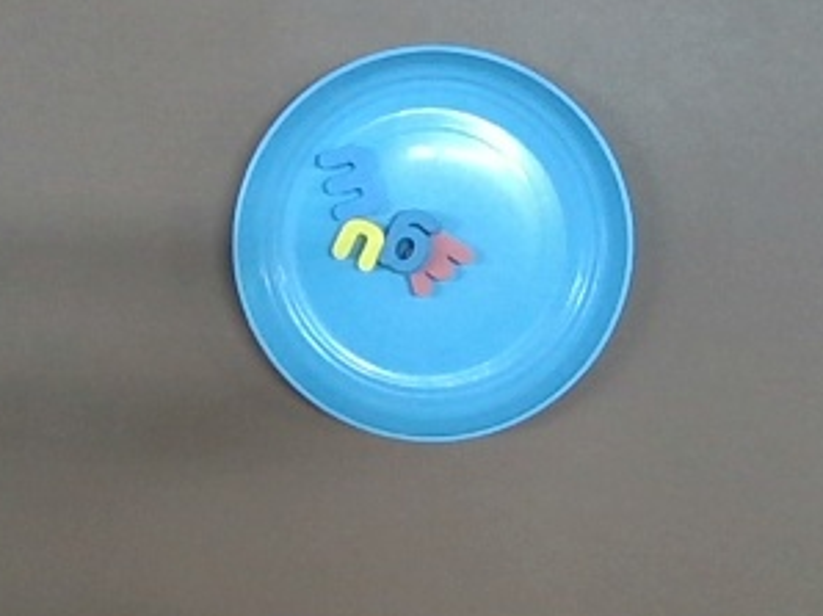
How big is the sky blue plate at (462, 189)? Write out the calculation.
Actual span ≈ 19.7 cm
Opposite edges: (233, 244), (631, 244)
Apparent span = 631 - 233 = 398 px
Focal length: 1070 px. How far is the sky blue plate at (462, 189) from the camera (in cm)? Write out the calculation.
Depth = focal length × actual span / apparent span = 1070 × 19.7 / 398 = 53.0 cm
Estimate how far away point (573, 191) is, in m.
0.537
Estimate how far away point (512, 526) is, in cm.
57.1
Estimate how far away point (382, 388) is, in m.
0.552
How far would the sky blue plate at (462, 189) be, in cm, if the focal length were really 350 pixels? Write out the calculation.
Depth = focal length × actual span / apparent span = 350 × 19.7 / 398 = 17.3 cm
